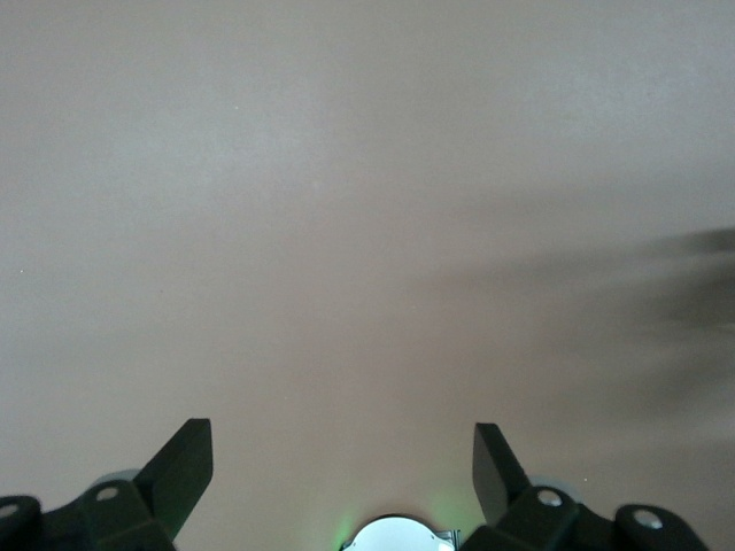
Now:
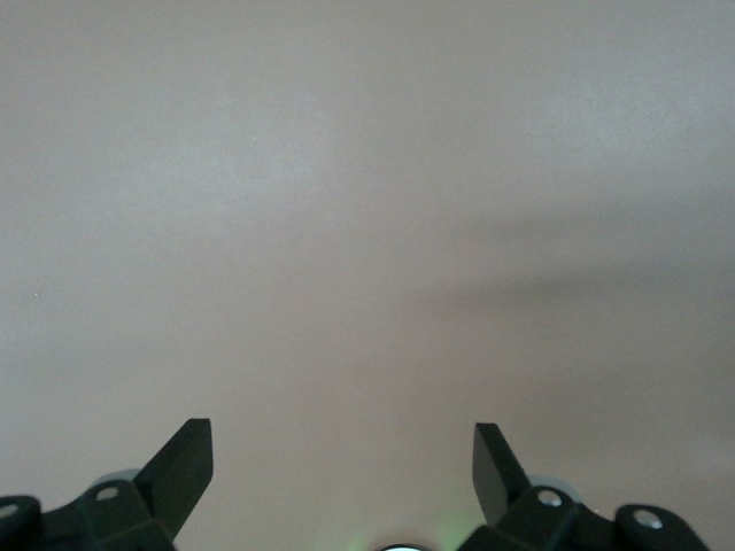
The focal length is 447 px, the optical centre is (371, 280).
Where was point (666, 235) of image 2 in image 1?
[659, 204]
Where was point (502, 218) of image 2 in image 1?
[492, 188]
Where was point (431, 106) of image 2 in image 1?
[419, 71]
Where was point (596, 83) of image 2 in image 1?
[590, 45]
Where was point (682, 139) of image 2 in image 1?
[678, 104]
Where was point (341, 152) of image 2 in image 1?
[327, 121]
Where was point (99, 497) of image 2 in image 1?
on the gripper
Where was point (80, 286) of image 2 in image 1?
[65, 262]
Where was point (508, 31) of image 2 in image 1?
out of view
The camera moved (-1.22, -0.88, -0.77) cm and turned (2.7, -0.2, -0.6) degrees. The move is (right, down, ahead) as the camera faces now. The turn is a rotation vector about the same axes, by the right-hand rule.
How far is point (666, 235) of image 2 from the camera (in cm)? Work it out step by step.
In image 1: (659, 204)
Lens distortion: small
With the camera's turn undone = (659, 204) rotated by (-2.7, 0.2, 0.6) degrees = (660, 228)
Disparity in y = 228 − 235 = -7 px, too small to triangulate
Depth ≈ 58.8 cm
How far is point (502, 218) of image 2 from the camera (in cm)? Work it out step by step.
In image 1: (492, 188)
Lens distortion: small
With the camera's turn undone = (492, 188) rotated by (-2.7, 0.2, 0.6) degrees = (493, 211)
Disparity in x = 493 − 502 = -9 px, too small to triangulate
Depth ≈ 58.9 cm
